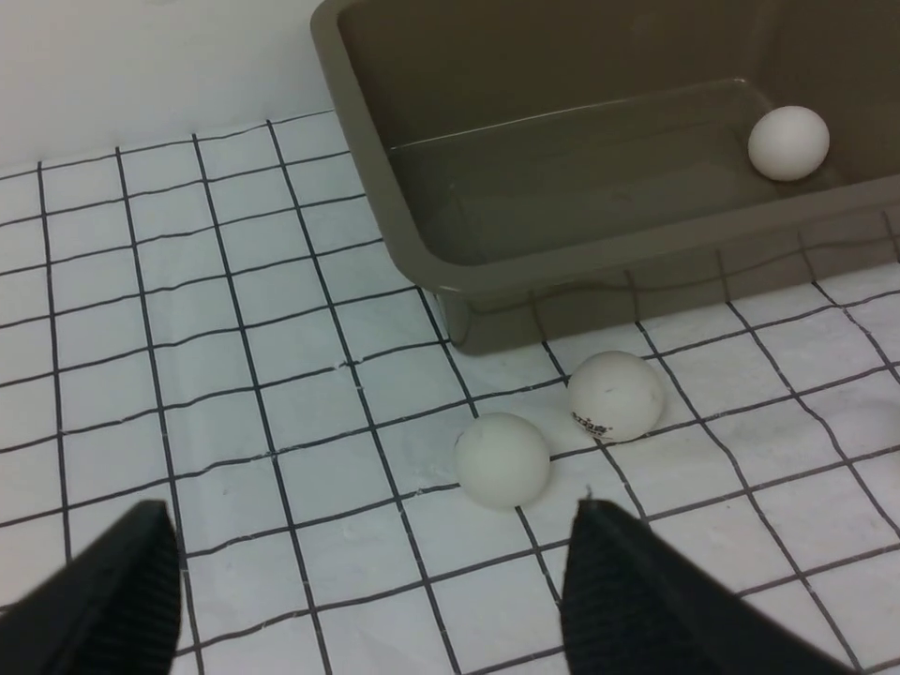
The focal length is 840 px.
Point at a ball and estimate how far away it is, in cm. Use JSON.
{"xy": [788, 137], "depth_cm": 46.1}
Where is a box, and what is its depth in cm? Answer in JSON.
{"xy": [547, 115], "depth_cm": 53.1}
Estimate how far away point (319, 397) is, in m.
0.41
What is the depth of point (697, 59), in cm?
52.9
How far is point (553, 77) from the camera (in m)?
0.51
